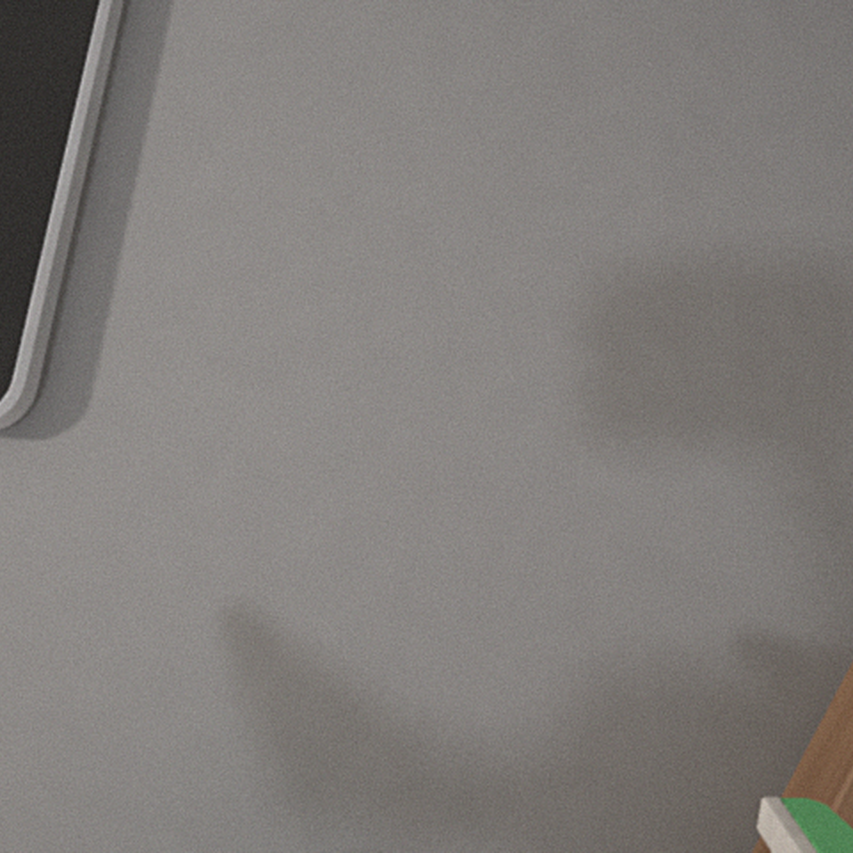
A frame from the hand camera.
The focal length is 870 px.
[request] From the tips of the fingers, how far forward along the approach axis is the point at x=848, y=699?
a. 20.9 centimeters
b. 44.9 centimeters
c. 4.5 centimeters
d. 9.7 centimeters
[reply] c
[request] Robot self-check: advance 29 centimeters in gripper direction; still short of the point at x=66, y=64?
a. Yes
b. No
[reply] b
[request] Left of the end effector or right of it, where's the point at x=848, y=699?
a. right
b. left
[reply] a
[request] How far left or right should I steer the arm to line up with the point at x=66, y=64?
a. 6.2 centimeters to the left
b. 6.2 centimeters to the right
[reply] a
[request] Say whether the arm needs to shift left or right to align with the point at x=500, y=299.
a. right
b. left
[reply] a
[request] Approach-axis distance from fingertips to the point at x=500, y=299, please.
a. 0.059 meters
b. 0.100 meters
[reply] b
